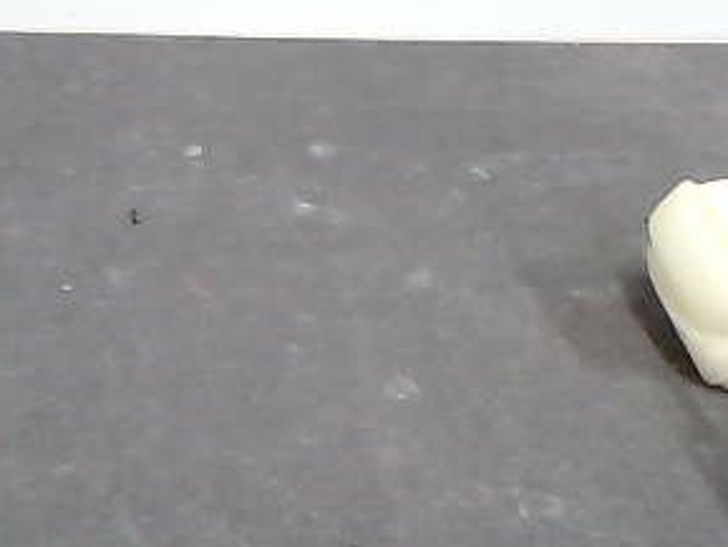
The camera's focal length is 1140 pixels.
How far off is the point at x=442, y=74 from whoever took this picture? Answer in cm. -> approx. 71.4 centimetres
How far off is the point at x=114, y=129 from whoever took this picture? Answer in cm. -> approx. 59.4 centimetres
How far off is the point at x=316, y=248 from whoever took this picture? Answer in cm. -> approx. 48.9 centimetres
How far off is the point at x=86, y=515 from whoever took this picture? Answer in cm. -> approx. 32.1 centimetres
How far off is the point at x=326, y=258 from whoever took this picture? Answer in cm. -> approx. 48.2 centimetres
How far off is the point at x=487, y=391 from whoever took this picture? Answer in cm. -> approx. 39.5 centimetres
